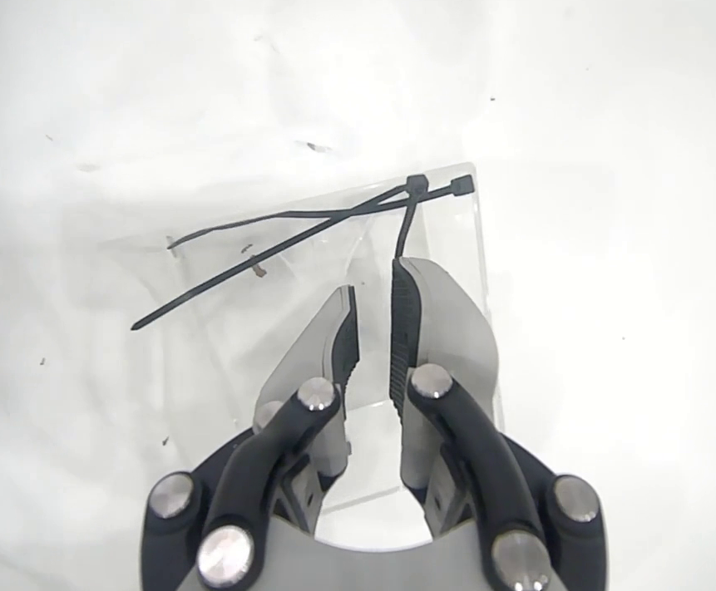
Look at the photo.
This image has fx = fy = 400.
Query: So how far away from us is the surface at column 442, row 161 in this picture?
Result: 13.9cm
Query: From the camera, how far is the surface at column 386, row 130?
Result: 13.2cm
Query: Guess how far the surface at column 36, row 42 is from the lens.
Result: 10.8cm
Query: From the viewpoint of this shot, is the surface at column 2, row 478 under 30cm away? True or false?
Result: true
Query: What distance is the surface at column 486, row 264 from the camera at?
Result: 15.4cm
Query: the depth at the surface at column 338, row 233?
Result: 14.1cm
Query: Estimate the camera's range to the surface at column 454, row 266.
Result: 15.2cm
